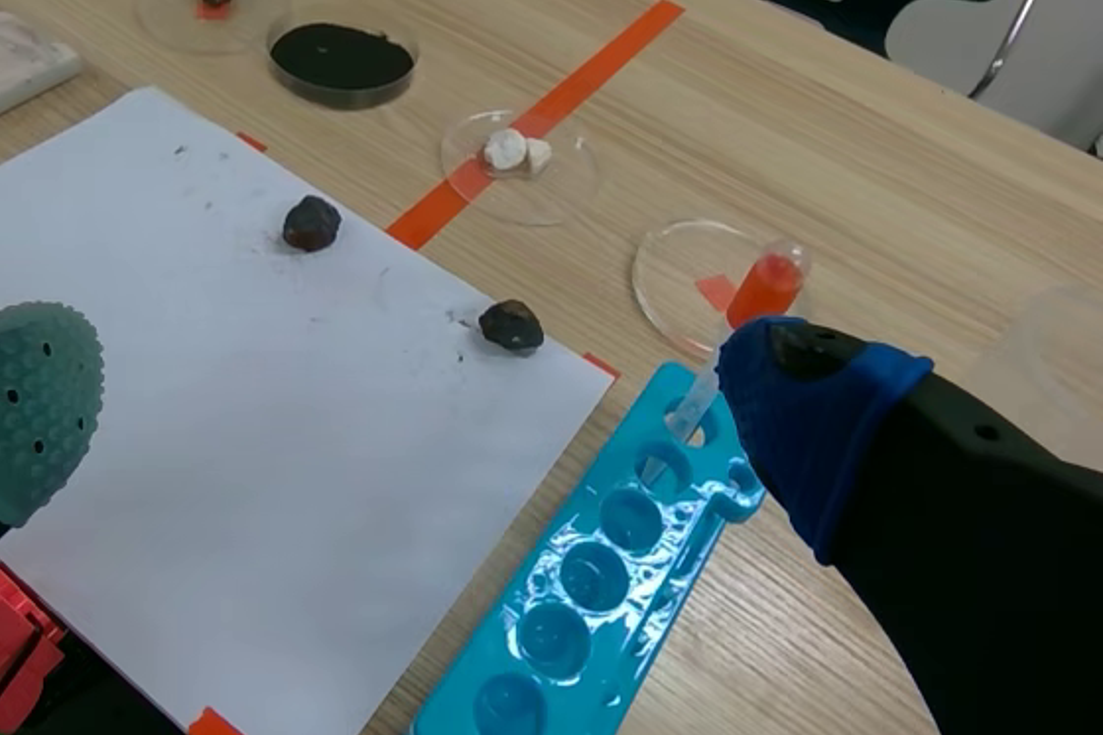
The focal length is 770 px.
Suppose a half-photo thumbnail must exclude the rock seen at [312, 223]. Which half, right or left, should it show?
right
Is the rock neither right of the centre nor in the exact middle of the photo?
yes
